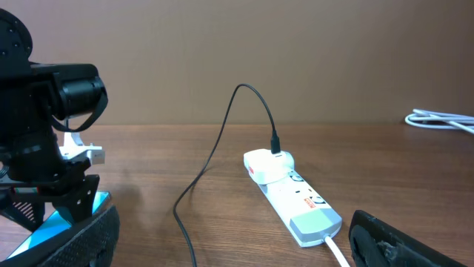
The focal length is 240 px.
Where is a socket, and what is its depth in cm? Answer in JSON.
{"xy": [295, 199], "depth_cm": 33.5}
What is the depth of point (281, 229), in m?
0.32
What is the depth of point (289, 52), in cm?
55.8
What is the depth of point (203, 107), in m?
0.65
